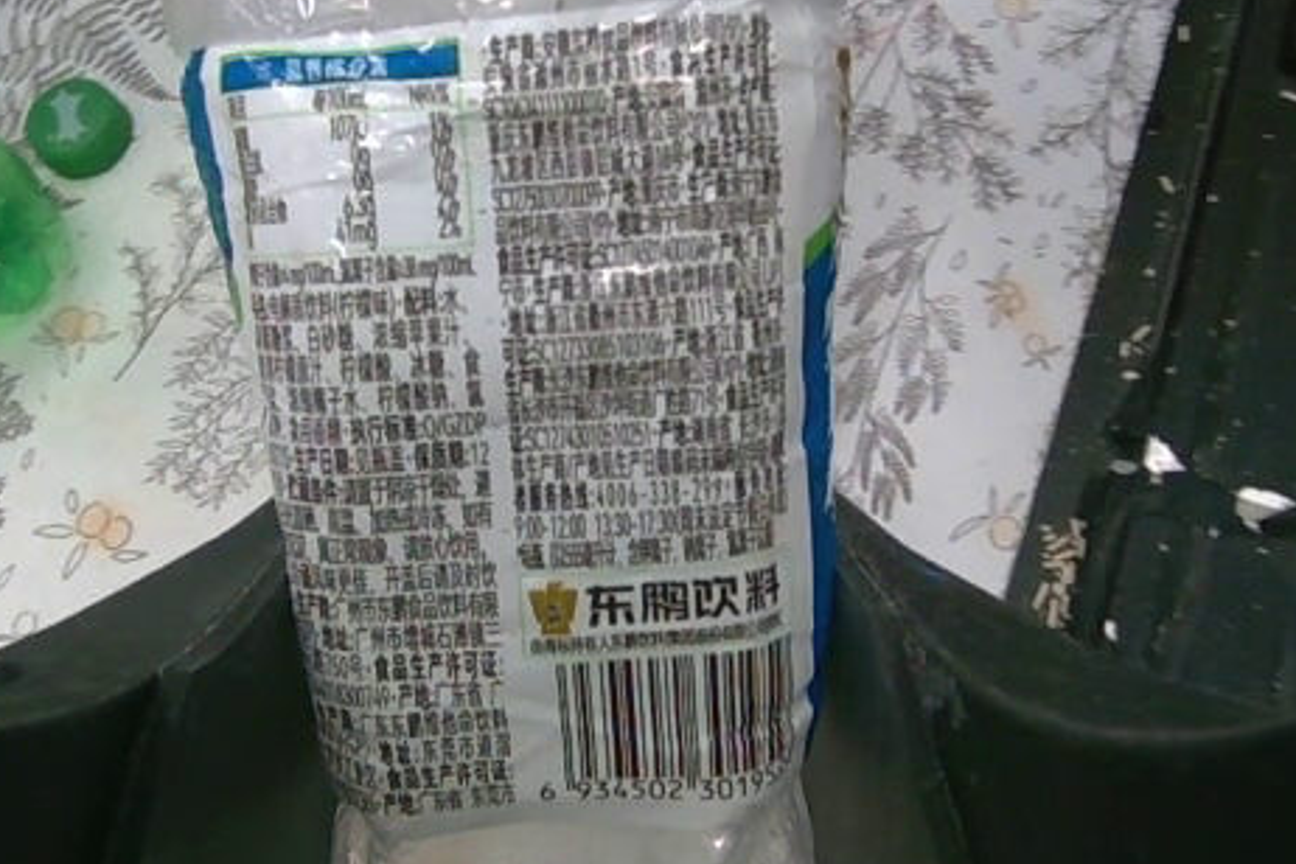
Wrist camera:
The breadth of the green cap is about 0.03 meters.
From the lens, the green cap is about 0.33 meters away.
